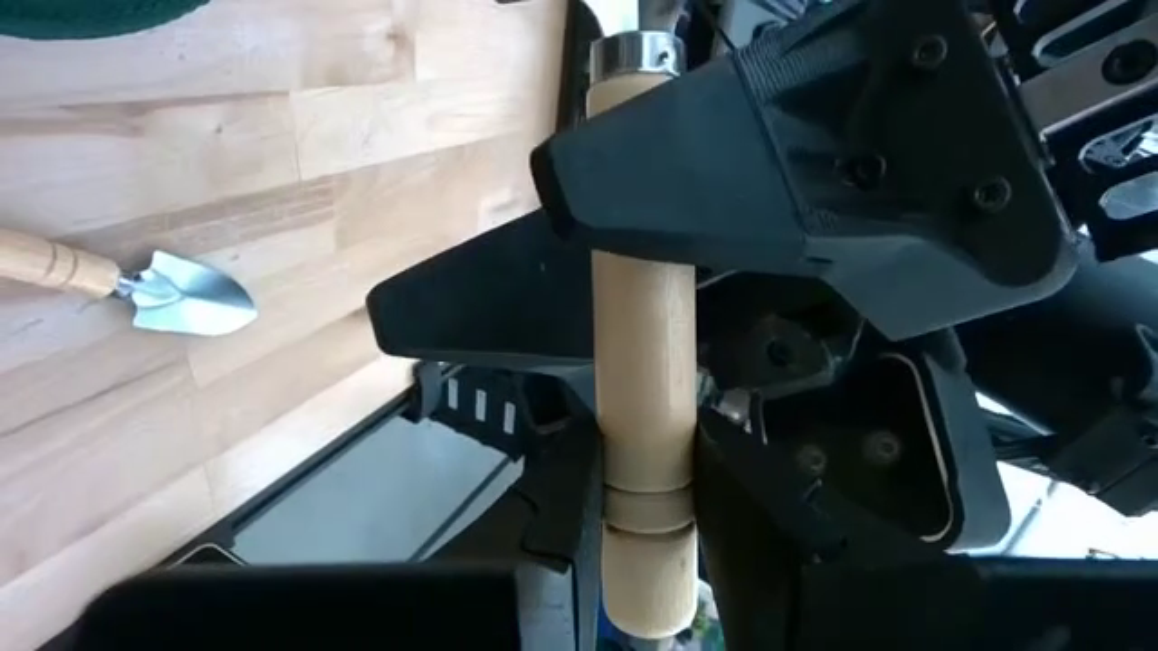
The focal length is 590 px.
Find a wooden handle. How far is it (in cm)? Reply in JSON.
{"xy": [42, 263], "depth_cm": 21.4}
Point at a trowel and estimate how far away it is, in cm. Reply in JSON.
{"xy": [190, 301], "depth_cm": 27.8}
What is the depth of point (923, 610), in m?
0.04
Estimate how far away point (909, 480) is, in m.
0.14
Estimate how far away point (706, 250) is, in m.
0.08
